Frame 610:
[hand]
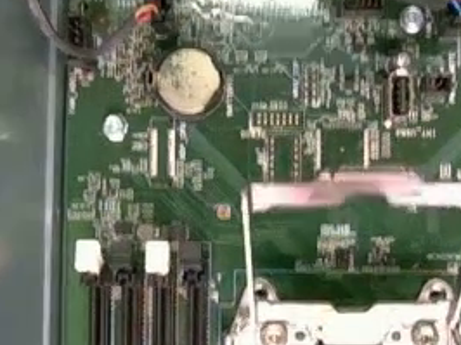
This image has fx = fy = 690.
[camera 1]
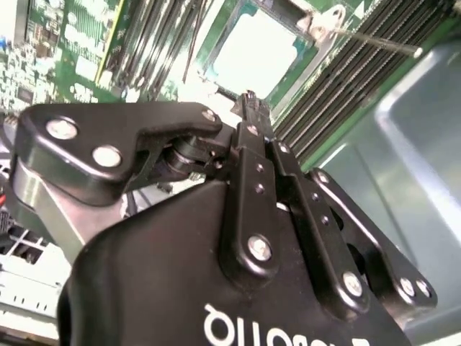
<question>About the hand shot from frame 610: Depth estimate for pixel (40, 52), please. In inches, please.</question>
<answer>Approx. 8.2 inches.</answer>
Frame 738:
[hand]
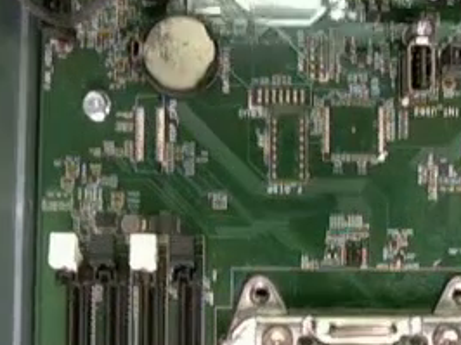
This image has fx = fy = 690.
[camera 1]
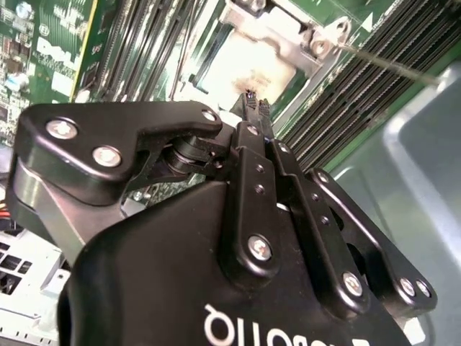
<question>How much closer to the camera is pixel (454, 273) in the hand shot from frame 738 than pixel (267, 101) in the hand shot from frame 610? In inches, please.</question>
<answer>1.3 inches.</answer>
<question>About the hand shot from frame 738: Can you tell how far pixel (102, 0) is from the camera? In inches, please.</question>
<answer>Approx. 7.2 inches.</answer>
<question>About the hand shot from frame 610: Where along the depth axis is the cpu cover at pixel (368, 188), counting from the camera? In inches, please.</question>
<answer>Approx. 8.4 inches.</answer>
